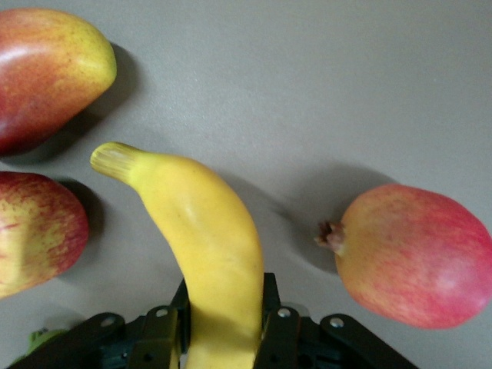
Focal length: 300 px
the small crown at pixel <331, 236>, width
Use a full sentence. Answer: To grasp the small crown at pixel <331, 236>, the gripper must open about 1.4 centimetres.
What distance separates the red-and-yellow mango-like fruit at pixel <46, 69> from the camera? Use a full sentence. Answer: Along the camera's viewing axis, the red-and-yellow mango-like fruit at pixel <46, 69> is 15.2 centimetres out.
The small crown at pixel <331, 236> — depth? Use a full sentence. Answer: The z-distance from the camera to the small crown at pixel <331, 236> is 15.9 centimetres.
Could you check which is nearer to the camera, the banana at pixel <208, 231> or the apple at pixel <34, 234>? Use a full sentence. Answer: Between the banana at pixel <208, 231> and the apple at pixel <34, 234>, the lens is nearest to the banana.
